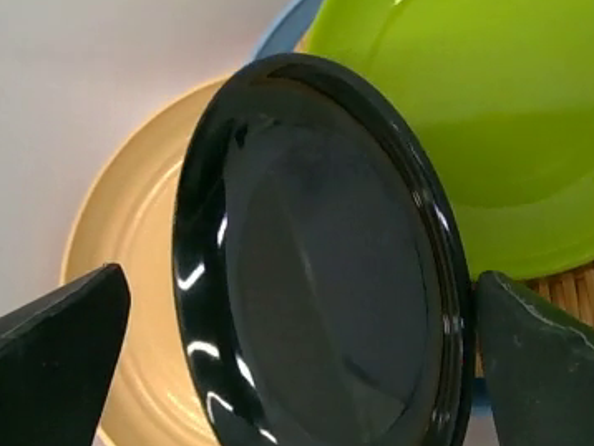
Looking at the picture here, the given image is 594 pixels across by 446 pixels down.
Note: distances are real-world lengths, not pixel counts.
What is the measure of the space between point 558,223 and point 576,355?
131 millimetres

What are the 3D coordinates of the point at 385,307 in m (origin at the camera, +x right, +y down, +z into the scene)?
(0.024, 0.023, 0.175)

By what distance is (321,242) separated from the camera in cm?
19.5

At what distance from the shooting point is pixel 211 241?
245mm

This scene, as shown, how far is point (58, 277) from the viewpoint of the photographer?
0.339 metres

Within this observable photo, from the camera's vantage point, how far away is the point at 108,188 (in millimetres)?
328

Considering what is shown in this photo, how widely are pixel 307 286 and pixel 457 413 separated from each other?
0.228ft

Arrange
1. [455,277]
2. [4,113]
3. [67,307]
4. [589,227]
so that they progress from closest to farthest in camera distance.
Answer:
[67,307], [455,277], [589,227], [4,113]

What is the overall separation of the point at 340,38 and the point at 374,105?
11.5 cm

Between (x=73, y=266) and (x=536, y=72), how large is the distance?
8.98 inches

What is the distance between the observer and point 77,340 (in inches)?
4.87

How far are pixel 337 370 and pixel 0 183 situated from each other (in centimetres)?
21.7

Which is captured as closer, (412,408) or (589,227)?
(412,408)

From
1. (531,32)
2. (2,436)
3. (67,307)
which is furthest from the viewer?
(531,32)

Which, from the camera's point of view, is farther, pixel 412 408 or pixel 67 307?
pixel 412 408

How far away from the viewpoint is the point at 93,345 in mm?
131

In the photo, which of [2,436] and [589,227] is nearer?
[2,436]

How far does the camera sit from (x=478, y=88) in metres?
0.239

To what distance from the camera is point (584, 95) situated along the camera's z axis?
0.219 m

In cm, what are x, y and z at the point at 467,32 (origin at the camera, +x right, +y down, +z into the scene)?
(6.5, -7.3, 24.4)

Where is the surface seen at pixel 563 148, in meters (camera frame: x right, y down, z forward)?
(0.092, -0.026, 0.219)

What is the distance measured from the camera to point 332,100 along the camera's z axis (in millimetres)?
175

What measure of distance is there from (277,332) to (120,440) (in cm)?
11.3
